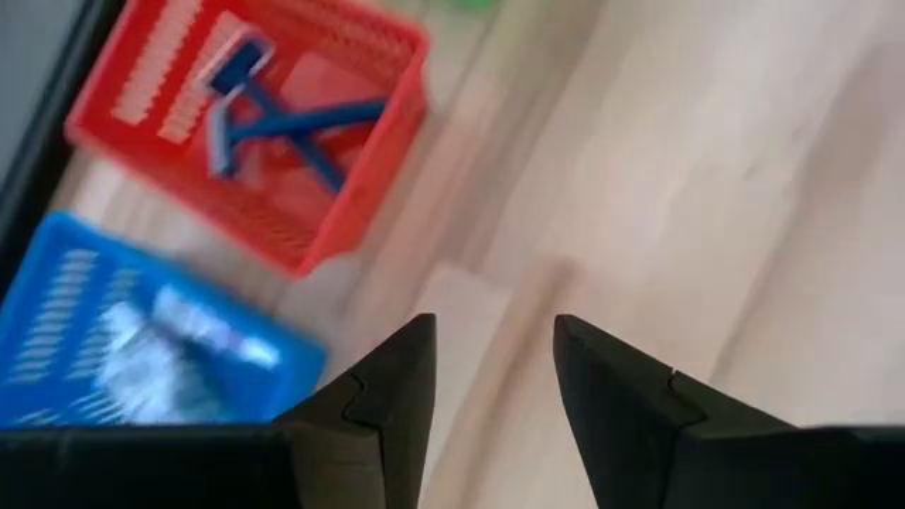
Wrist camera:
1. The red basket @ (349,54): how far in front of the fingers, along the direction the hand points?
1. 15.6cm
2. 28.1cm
1
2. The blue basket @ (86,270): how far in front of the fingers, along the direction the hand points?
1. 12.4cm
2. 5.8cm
1
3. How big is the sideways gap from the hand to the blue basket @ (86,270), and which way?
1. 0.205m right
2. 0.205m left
2
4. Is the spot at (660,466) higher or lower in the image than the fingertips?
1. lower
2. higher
1
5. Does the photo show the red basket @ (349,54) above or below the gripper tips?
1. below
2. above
2
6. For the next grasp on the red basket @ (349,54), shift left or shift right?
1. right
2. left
2
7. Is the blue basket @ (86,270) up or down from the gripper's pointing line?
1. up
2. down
2
